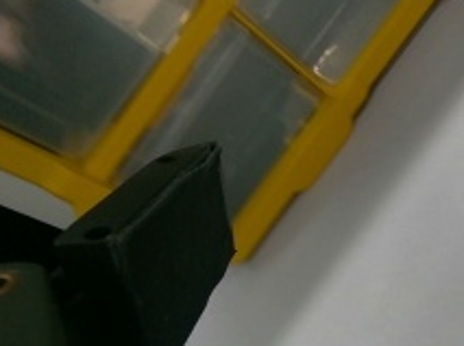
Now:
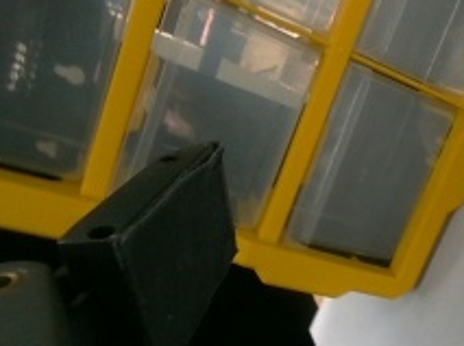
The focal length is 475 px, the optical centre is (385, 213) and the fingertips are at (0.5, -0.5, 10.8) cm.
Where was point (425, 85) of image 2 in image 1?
[299, 65]
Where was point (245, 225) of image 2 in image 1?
[70, 154]
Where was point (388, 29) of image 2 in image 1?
out of view
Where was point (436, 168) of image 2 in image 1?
[292, 147]
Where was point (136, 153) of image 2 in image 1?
out of view
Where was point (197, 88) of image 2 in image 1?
out of view
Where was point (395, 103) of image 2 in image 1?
[265, 72]
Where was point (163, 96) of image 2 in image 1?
out of view
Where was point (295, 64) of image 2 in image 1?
[169, 5]
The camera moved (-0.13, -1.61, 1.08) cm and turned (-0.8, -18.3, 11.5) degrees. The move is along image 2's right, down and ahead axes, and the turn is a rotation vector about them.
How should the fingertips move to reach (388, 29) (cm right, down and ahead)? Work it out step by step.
Same point in image 1: out of view, so can't triangulate
Depth ~ 26.5 cm
Right of the camera = (x - centre x) * depth / focal length = (388 - 385) * 26.5 / 475 = 0.2 cm
Down from the camera = (y - centre y) * depth / focal length = (29 - 213) * 26.5 / 475 = -10.3 cm
From the fingertips = (right, down, depth) - fingertips = (0.2, -10.3, 26.5) - (0.5, -0.5, 10.8) = (-0.3, -9.8, 15.7) cm
Would the fingertips close on that exact spot? no
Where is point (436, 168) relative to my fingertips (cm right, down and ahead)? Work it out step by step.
Same point in image 1: (292, 147)
Lens distortion: small
Corrected for the turn = (292, 147) rotated by (0.8, 18.3, -11.5) degrees = (432, 146)
Parallax in y = 146 - 168 = -22 px
Pixels from centre = 146 - 213 = -67 px
Depth = (focal length * move down - pixels from centre * move ahead) / parallax = (475 * (-1.61) - (-67) * 1.08) / (-22) = (-764.75 - (-72.36)) / (-22) = -692.39 / (-22) = 31.5 cm
Right of the camera = (x - centre x) * depth / focal length = (436 - 385) * 31.5 / 475 = 3.4 cm
Down from the camera = (y - centre y) * depth / focal length = (168 - 213) * 31.5 / 475 = -3.0 cm
From the fingertips = (right, down, depth) - fingertips = (3.4, -3.0, 31.5) - (0.5, -0.5, 10.8) = (2.9, -2.5, 20.7) cm
Would the fingertips close on that exact spot? no
